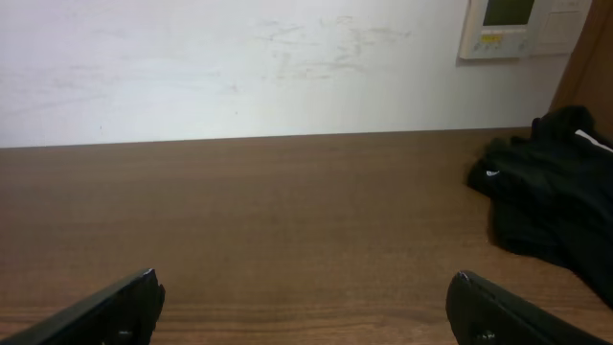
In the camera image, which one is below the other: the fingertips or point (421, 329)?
point (421, 329)

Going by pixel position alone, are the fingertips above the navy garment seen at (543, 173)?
no

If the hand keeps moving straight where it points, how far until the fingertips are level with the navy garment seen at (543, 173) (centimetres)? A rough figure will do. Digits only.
30

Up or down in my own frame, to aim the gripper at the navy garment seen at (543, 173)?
down

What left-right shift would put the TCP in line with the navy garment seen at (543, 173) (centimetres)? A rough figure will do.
right: 31

